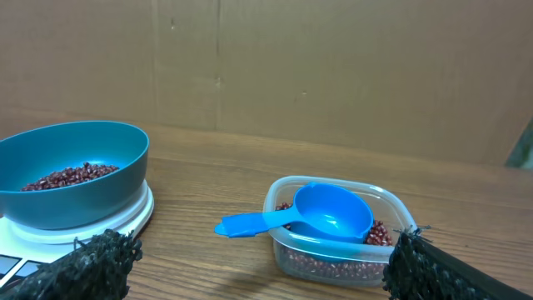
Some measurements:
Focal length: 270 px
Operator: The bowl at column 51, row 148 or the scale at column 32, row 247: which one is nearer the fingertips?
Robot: scale
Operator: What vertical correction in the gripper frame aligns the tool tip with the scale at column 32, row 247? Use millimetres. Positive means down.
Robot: 135
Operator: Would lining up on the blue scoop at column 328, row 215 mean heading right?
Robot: yes
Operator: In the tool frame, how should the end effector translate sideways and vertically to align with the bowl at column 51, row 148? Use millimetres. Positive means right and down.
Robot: (-282, 75)
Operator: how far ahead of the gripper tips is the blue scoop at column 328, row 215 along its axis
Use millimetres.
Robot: 193
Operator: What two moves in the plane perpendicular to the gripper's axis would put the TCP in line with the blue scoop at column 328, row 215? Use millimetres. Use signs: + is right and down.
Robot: (77, 138)
